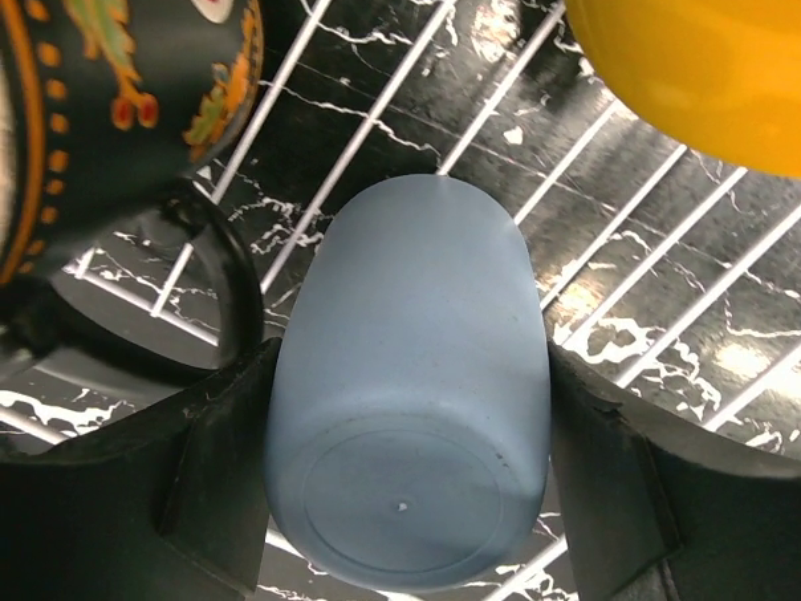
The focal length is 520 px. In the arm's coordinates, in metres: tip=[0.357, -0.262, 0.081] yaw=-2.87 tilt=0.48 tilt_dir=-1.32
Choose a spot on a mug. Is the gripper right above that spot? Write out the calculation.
Mug: pixel (130, 63)
Spot straight below the gripper: (419, 354)
Gap right in the picture ≈ -0.047 m
Gap up in the picture ≈ 0.076 m
Picture right, in the arm's axes = (cos(yaw), sin(yaw)) = (cos(-2.87), sin(-2.87)) = (-0.963, -0.268)
Picture up, in the arm's axes = (-sin(yaw), cos(yaw)) = (0.268, -0.963)
Move = gap right × picture right + gap up × picture up = -0.047 × (-0.963, -0.268) + 0.076 × (0.268, -0.963) = (0.066, -0.061) m
Target = tip + move = (0.357, -0.262) + (0.066, -0.061) = (0.423, -0.323) m
Distance to move = √(0.066² + (-0.061)²) = 0.090 m
Lined up (within 0.02 m)? 0.090 ≥ 0.02, so no
